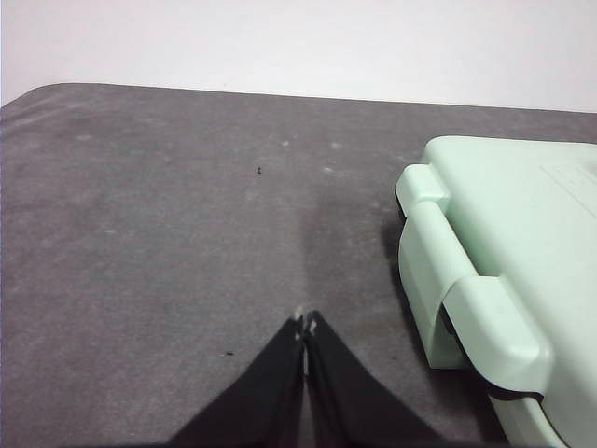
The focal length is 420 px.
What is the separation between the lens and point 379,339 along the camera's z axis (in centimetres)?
27.4

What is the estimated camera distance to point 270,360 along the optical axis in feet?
0.30

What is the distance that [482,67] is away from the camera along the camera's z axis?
0.68 meters

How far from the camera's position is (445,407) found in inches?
9.31

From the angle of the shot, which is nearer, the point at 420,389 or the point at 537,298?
the point at 537,298

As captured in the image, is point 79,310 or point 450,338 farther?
point 79,310

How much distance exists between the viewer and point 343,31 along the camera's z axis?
63.6cm

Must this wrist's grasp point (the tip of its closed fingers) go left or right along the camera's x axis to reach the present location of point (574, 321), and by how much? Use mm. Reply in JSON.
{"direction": "right", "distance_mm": 108}

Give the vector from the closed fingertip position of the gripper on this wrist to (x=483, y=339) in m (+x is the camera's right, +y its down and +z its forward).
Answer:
(0.075, 0.020, 0.059)

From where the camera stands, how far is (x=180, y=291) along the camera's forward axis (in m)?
0.30

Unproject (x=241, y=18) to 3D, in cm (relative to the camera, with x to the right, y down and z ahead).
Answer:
(-9.4, -30.0, 61.9)

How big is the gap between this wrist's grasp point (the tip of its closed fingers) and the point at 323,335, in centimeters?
2.1

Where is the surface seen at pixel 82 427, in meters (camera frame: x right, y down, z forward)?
(-0.112, 0.102, 0.214)

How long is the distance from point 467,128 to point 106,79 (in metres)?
0.55

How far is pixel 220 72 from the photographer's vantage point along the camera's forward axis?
66.2 cm

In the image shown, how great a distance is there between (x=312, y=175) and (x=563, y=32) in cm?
49.3

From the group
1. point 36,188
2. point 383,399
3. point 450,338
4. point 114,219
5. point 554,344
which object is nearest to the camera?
point 383,399

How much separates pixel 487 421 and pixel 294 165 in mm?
319

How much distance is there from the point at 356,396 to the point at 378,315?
8.67 inches

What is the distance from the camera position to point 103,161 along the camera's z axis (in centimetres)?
45.0

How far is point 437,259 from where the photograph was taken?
0.23 meters

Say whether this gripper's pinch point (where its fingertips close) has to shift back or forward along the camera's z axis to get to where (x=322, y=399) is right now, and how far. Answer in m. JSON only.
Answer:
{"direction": "back", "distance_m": 0.035}

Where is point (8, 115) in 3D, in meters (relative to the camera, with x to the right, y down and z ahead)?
(-0.377, -0.139, 0.539)

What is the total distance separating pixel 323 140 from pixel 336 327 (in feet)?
1.03

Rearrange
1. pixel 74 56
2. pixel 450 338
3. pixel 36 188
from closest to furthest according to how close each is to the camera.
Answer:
pixel 450 338, pixel 36 188, pixel 74 56

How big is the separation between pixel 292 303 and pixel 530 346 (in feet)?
0.52

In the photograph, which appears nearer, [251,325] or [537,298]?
[537,298]
